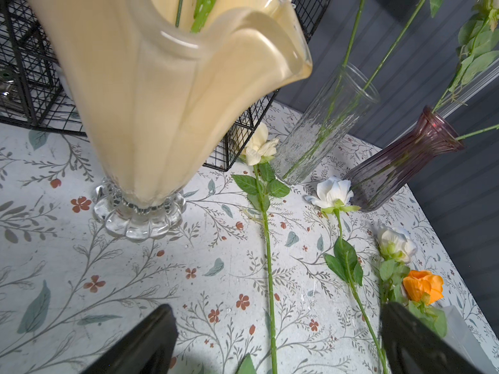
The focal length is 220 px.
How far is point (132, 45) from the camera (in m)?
0.09
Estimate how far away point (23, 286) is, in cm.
17.1
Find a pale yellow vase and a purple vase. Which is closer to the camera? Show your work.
Pale yellow vase: at (155, 109), depth: about 11.2 cm
Purple vase: at (398, 162), depth: about 42.2 cm
Depths: 11.2 < 42.2
Closer to the camera: pale yellow vase
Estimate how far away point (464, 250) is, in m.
0.62
